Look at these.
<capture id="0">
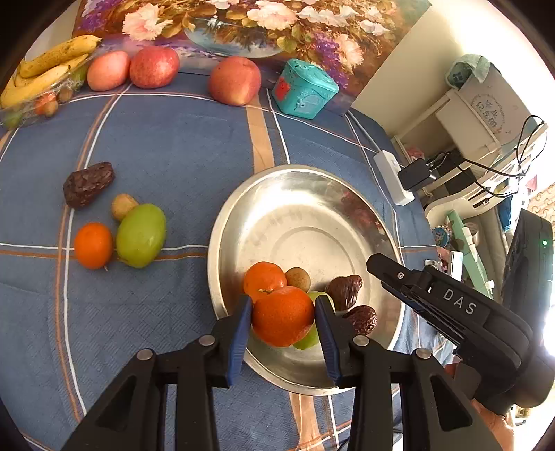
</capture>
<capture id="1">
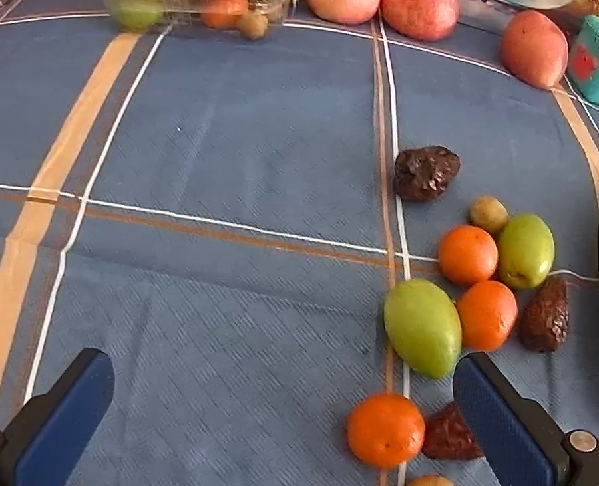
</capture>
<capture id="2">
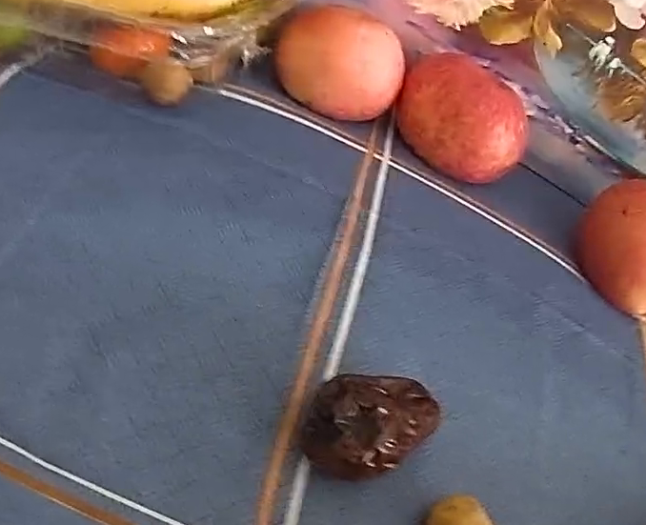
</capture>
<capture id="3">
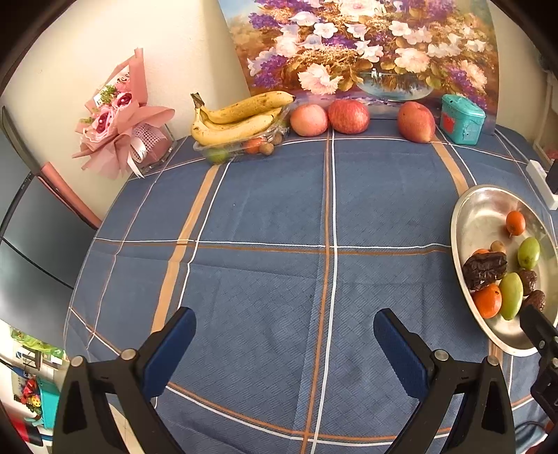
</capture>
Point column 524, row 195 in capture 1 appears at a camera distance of 274 millimeters.
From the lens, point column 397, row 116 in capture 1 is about 293 millimeters away.
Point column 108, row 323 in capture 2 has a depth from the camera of 200 millimeters.
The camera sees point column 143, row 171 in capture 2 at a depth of 253 millimeters.
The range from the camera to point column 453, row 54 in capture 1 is 353 millimeters.
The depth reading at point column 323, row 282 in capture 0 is 224 millimeters.
